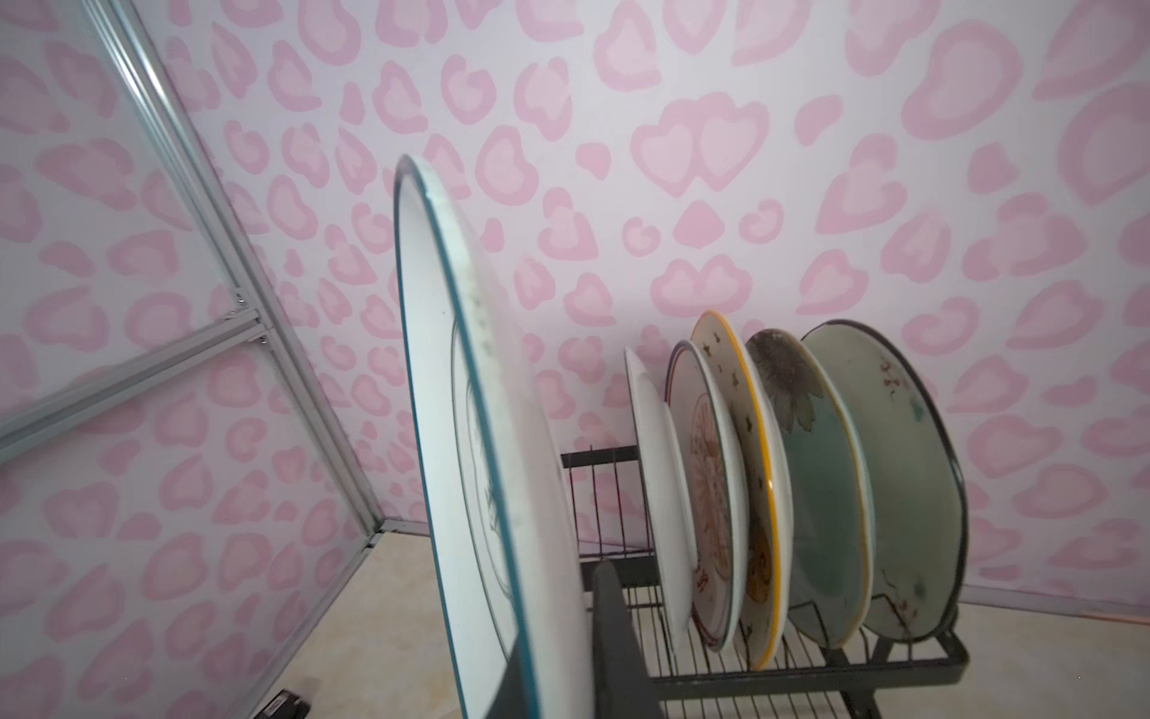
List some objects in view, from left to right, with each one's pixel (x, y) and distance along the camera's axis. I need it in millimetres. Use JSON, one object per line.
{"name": "plain white plate", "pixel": [663, 478], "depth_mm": 225}
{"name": "yellow rimmed plate", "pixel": [763, 612], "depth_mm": 206}
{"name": "green floral plate", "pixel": [831, 578], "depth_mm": 232}
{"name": "green floral plate", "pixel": [920, 508], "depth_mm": 217}

